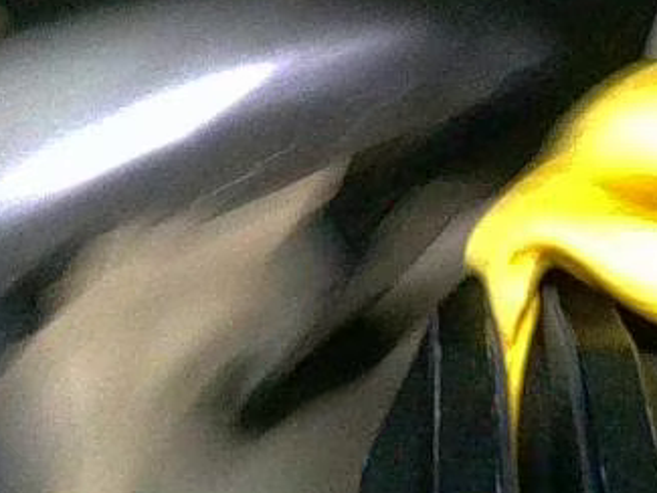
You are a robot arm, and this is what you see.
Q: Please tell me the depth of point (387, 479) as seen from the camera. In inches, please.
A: 2.9 inches
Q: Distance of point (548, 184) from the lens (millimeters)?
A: 101 millimeters
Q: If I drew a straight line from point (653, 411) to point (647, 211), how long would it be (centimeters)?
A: 3.0 centimeters
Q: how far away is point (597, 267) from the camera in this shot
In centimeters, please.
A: 9.2 centimeters
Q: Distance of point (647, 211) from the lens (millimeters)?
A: 97 millimeters
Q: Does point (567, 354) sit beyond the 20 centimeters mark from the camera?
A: nope
